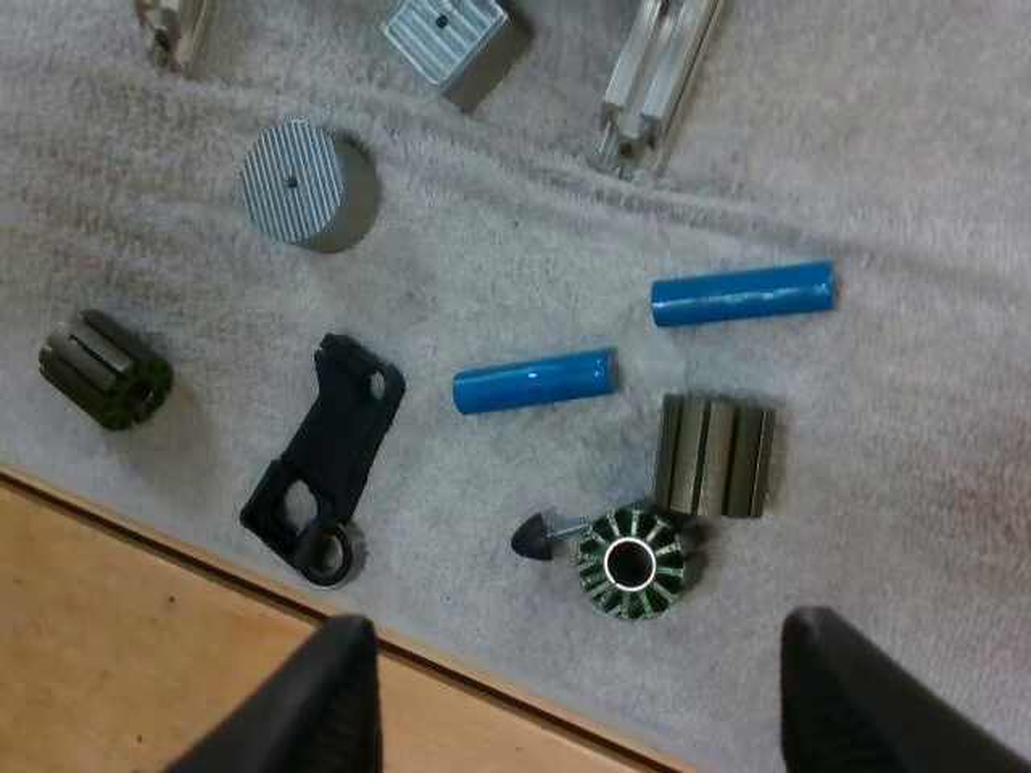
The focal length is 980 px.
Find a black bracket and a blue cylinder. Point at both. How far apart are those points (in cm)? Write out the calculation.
Black bracket: pixel (331, 451), depth ≈ 41.3 cm
Blue cylinder: pixel (790, 289), depth ≈ 34.7 cm
Offset across the image ≈ 18.6 cm
Depth offset = 41.3 - 34.7 = 6.6 cm
Distance = sqrt(offset across the image^2 + depth offset^2) = sqrt(18.6^2 + 6.6^2) = 19.7 cm
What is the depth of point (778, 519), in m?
0.36
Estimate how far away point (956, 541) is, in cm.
34.2
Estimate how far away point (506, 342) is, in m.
0.40
